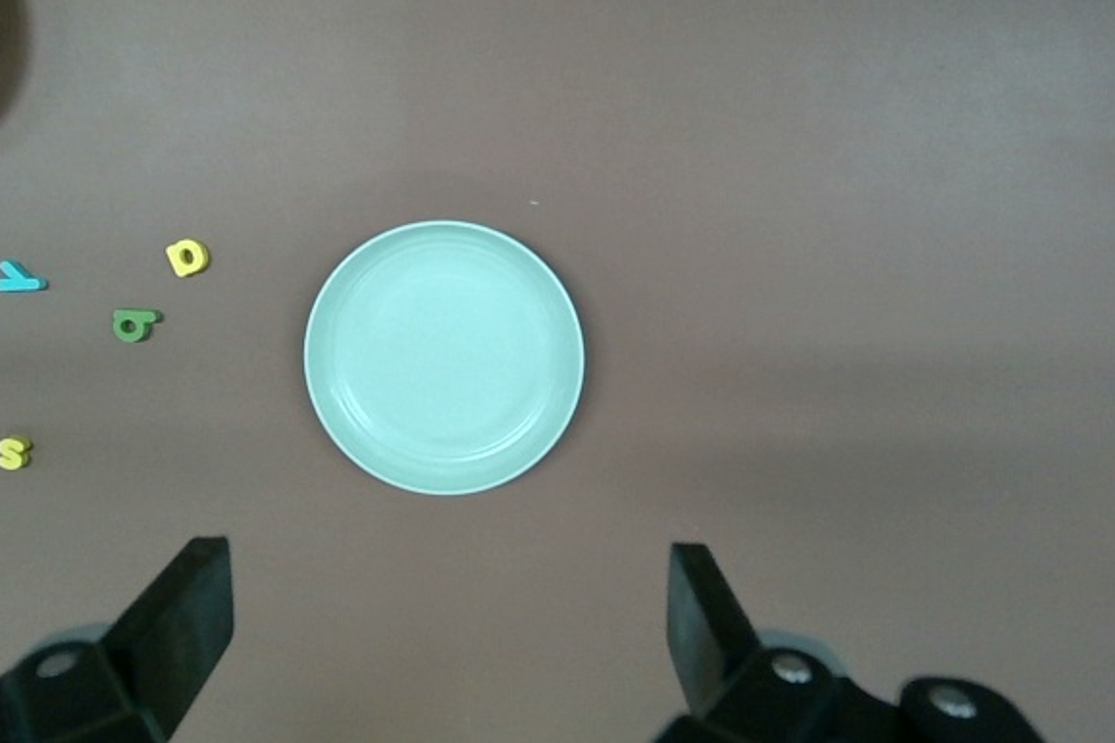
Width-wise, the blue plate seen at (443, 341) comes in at 19.9 centimeters.
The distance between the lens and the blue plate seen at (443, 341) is 54.6 centimeters.
